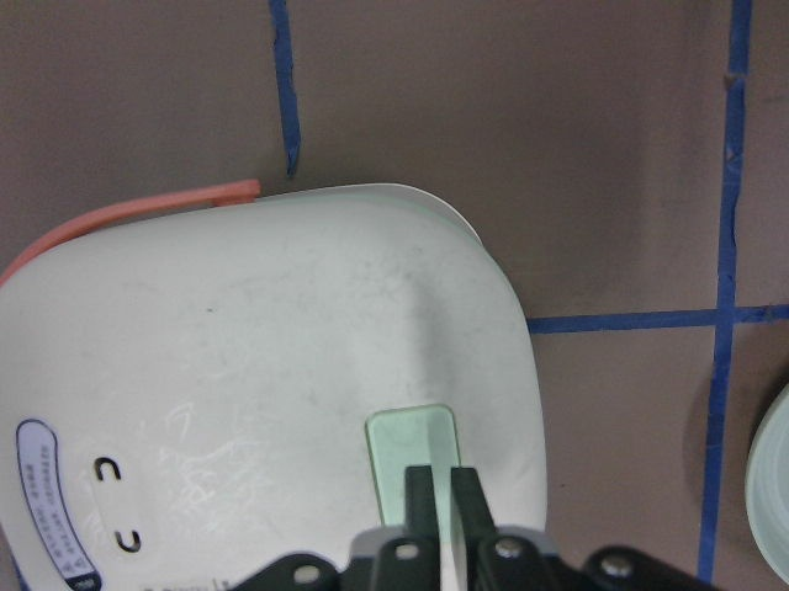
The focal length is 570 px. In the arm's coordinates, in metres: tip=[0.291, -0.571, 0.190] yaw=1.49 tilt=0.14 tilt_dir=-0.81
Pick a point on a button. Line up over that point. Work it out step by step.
Button: at (413, 443)
Spot straight below the gripper: (446, 330)
Gap right in the picture ~ -0.007 m
Gap up in the picture ~ 0.014 m (measured parallel to the ground, though from here the point appears below the landing spot)
Picture right, in the arm's axes = (cos(yaw), sin(yaw)) = (cos(1.49), sin(1.49)) = (0.081, 0.997)
Picture up, in the arm's axes = (-sin(yaw), cos(yaw)) = (-0.997, 0.081)
Move = gap right * picture right + gap up * picture up = -0.007 * (0.081, 0.997) + 0.014 * (-0.997, 0.081) = (-0.015, -0.006) m
Target = tip + move = (0.291, -0.571) + (-0.015, -0.006) = (0.276, -0.577) m
Distance to move = sqrt((-0.015)**2 + (-0.006)**2) = 0.016 m
Lined up to begin with (within 0.02 m)? 0.016 < 0.02, so yes
